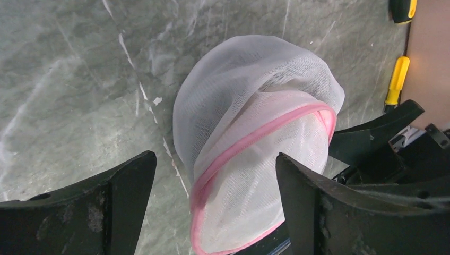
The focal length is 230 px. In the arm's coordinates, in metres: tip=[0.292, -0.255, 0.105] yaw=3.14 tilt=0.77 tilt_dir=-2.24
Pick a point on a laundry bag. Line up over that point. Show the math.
Laundry bag: pixel (260, 99)
Where the gripper would land: (194, 140)
Error right in the image ≈ 0.032 m
Error up in the image ≈ 0.034 m
Image right, in the arm's axes = (cos(yaw), sin(yaw)) = (cos(3.14), sin(3.14)) = (-1.000, 0.002)
Image up, in the arm's axes = (-sin(yaw), cos(yaw)) = (-0.002, -1.000)
Move = error right × image right + error up × image up = 0.032 × (-1.000, 0.002) + 0.034 × (-0.002, -1.000) = (-0.032, -0.034) m
Target = tip + move = (0.292, -0.255) + (-0.032, -0.034) = (0.260, -0.289) m
Length of the move = √((-0.032)² + (-0.034)²) = 0.047 m
Lined up before moving (within 0.02 m)? 0.047 ≥ 0.02, so no
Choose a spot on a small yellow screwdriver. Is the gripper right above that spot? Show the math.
Small yellow screwdriver: pixel (402, 64)
Where the gripper would land: (194, 140)
Error right in the image ≈ 0.401 m
Error up in the image ≈ 0.052 m
Image right, in the arm's axes = (cos(yaw), sin(yaw)) = (cos(3.14), sin(3.14)) = (-1.000, 0.002)
Image up, in the arm's axes = (-sin(yaw), cos(yaw)) = (-0.002, -1.000)
Move = error right × image right + error up × image up = 0.401 × (-1.000, 0.002) + 0.052 × (-0.002, -1.000) = (-0.401, -0.051) m
Target = tip + move = (0.292, -0.255) + (-0.401, -0.051) = (-0.109, -0.306) m
Length of the move = √((-0.401)² + (-0.051)²) = 0.404 m
Lined up (within 0.02 m)? 0.404 ≥ 0.02, so no
